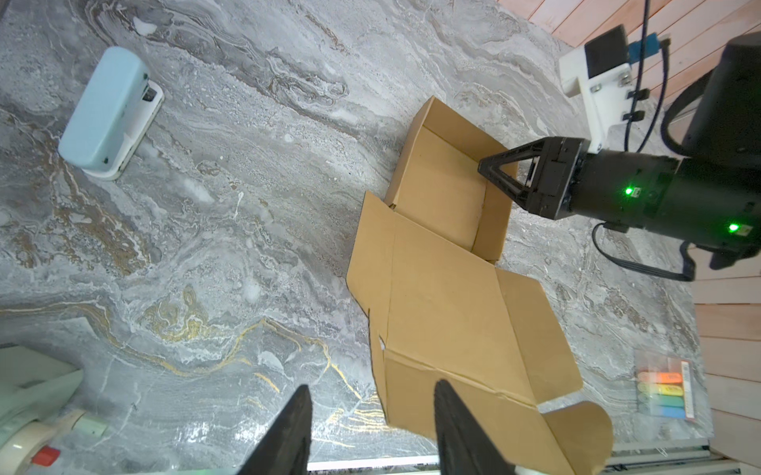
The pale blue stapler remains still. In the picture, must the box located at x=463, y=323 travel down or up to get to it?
Up
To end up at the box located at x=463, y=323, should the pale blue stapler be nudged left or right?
Right
